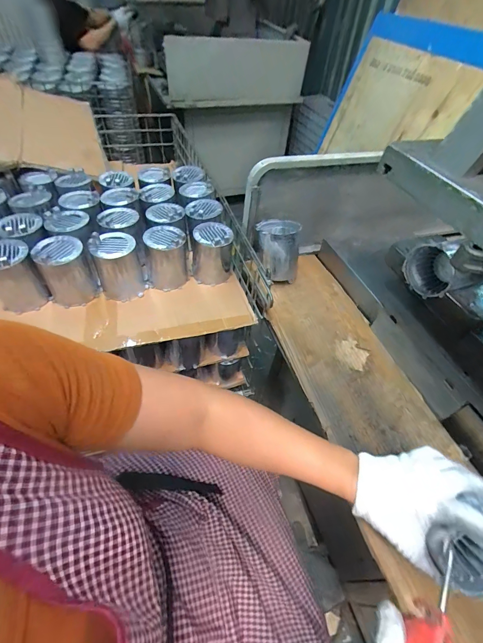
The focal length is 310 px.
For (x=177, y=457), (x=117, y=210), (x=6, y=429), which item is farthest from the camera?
(x=117, y=210)

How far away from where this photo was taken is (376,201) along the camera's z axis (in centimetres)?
76.9

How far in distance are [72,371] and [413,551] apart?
1.298 ft

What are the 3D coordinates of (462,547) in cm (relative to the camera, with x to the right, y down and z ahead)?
(26.0, 26.5, 36.1)

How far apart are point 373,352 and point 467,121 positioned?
1.264ft

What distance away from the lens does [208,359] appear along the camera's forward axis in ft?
2.413

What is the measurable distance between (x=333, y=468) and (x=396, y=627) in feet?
0.455

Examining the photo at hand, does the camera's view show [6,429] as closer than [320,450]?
Yes

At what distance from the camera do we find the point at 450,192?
378mm

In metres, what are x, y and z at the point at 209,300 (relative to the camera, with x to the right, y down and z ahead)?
(-0.072, -0.047, 0.698)

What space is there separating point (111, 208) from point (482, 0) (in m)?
1.618

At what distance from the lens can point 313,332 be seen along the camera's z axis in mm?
634

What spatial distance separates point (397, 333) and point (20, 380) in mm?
578

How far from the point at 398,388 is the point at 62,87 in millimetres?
1827

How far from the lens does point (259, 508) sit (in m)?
0.567

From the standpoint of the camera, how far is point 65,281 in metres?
0.585

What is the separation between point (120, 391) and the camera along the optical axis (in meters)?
0.265

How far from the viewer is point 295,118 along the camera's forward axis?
196.8cm

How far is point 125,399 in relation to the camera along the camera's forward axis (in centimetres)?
26.8

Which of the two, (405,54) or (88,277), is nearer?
(88,277)

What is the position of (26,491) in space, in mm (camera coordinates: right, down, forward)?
(-138, 109, 197)

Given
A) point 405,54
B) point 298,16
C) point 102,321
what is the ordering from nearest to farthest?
point 102,321 → point 405,54 → point 298,16

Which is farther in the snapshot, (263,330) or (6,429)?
(263,330)
